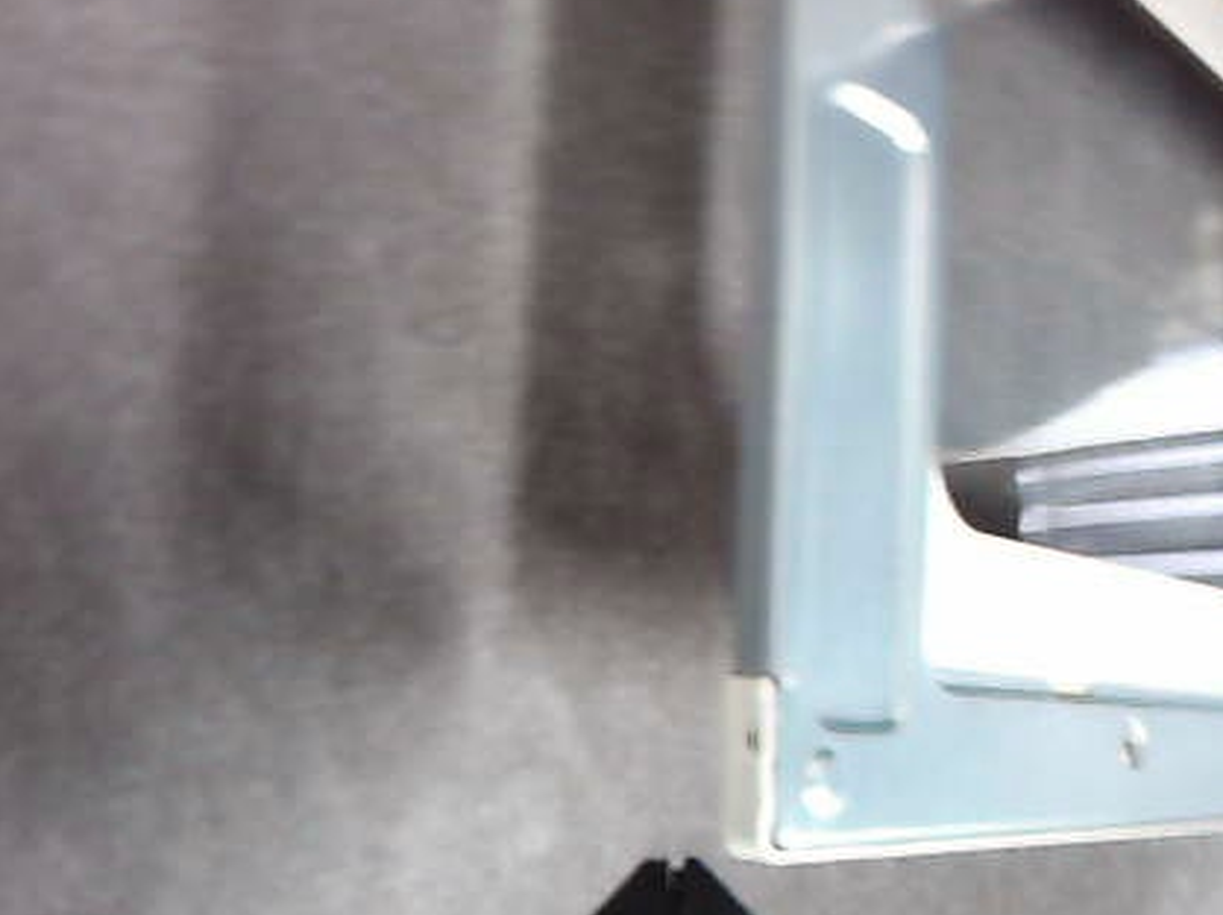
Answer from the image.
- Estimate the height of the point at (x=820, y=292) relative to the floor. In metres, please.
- 0.044 metres
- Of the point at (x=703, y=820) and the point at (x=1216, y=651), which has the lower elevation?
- The point at (x=703, y=820)
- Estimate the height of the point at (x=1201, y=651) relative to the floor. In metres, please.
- 0.046 metres
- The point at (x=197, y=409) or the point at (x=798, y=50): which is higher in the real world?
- The point at (x=798, y=50)
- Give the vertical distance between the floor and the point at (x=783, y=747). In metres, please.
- 0.047 metres
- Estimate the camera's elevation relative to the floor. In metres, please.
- 0.139 metres
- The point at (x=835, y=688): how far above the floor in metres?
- 0.046 metres
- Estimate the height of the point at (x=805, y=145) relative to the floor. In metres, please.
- 0.042 metres
